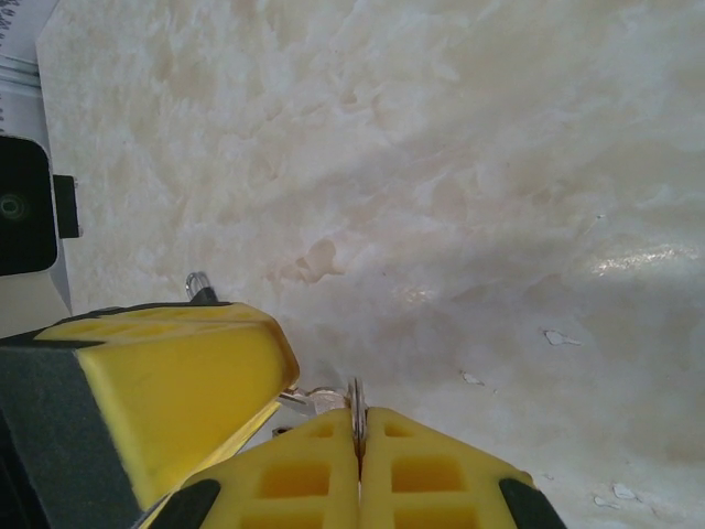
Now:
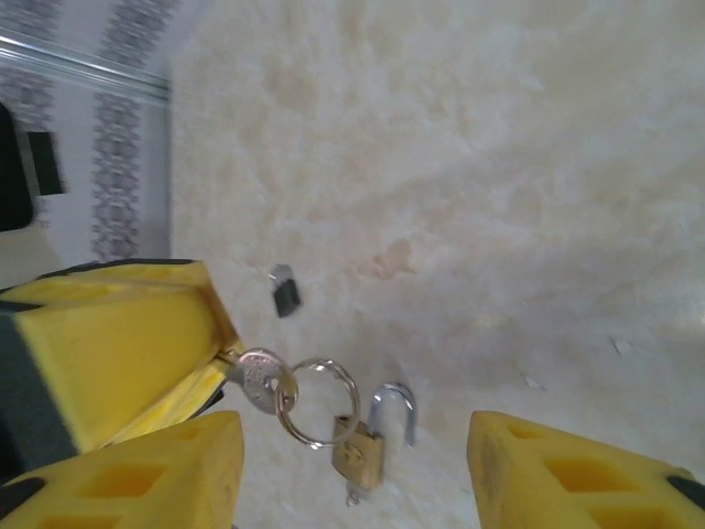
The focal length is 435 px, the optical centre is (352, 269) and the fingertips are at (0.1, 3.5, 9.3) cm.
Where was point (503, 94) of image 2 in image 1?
[418, 83]
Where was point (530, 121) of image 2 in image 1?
[447, 112]
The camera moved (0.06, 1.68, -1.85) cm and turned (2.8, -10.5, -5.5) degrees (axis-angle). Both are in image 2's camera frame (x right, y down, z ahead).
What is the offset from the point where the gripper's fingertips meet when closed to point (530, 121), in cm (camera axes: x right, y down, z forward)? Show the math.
Same point in image 1: (447, 112)
Lens distortion: small
Without the rotation = (447, 112) rotated by (-2.8, 10.5, 5.5) degrees = (547, 141)
Shift in y = 141 - 121 = 20 px
Pixels from centre = 141 - 269 = -128 px
Depth = (focal length × move down - pixels from centre × move ahead) / shift = (435 × 1.68 - (-128) × (-1.85)) / 20 = (730.8 - 236.8) / 20 = 494 / 20 = 24.7 cm
Right of the camera = (x - centre x) × depth / focal length = (530 - 352) × 24.7 / 435 = 10.1 cm
Down from the camera = (y - centre y) × depth / focal length = (121 - 269) × 24.7 / 435 = -8.4 cm
Offset = (right, down, depth) - fingertips = (10.1, -8.4, 24.7) - (0.1, 3.5, 9.3) = (10.0, -11.9, 15.4) cm
Between the fingers? no
